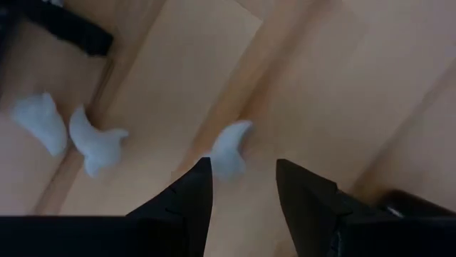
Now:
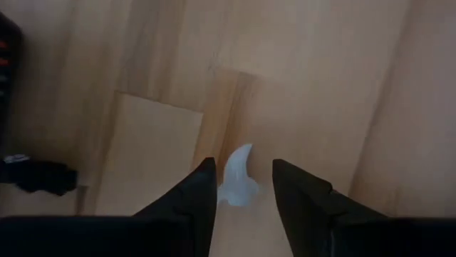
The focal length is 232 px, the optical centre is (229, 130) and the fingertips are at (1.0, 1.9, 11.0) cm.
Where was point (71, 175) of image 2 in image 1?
[107, 39]
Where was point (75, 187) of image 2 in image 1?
[106, 55]
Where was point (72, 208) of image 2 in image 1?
[95, 80]
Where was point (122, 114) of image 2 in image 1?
out of view
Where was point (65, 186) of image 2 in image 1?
[98, 48]
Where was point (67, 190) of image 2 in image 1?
[98, 53]
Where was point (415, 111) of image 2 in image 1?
out of view
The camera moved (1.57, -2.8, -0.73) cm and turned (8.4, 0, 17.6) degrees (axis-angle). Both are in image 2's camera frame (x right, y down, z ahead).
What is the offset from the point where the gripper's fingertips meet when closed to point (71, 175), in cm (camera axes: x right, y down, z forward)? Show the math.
In image 1: (107, 39)
Lens distortion: small
With the camera's turn undone = (107, 39) rotated by (-8.4, 0, -17.6) degrees = (95, 115)
Parallax in y = 115 − 175 = -60 px
Pixels from centre = 115 − 130 = -15 px
Depth = (focal length × move down − pixels from centre × move ahead) / parallax = (232 × (-2.8) − (-15) × (-0.73)) / (-60) = (-649.6 − 10.95) / (-60) = -660.55 / (-60) = 11.0 cm
Right of the camera = (x − centre x) × depth / focal length = (71 − 229) × 11.0 / 232 = -7.5 cm
Down from the camera = (y − centre y) × depth / focal length = (175 − 130) × 11.0 / 232 = 2.1 cm
From the fingertips = (right, down, depth) − fingertips = (-7.5, 2.1, 11.0) − (1.0, 1.9, 11.0) = (-8.5, 0.2, 0.0) cm
If I closed now, would that point be between the fingertips? no
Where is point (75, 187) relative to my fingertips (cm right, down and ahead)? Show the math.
In image 1: (106, 55)
Lens distortion: small
With the camera's turn undone = (106, 55) rotated by (-8.4, 0, -17.6) degrees = (97, 130)
Parallax in y = 130 − 187 = -57 px
Pixels from centre = 130 − 130 = 0 px
Depth = (focal length × move down − pixels from centre × move ahead) / parallax = (232 × (-2.8) − 0 × (-0.73)) / (-57) = (-649.6 − 0) / (-57) = -649.6 / (-57) = 11.4 cm
Right of the camera = (x − centre x) × depth / focal length = (75 − 229) × 11.4 / 232 = -7.6 cm
Down from the camera = (y − centre y) × depth / focal length = (187 − 130) × 11.4 / 232 = 2.8 cm
From the fingertips = (right, down, depth) − fingertips = (-7.6, 2.8, 11.4) − (1.0, 1.9, 11.0) = (-8.6, 0.9, 0.4) cm
If I closed now, would that point be between the fingertips? no
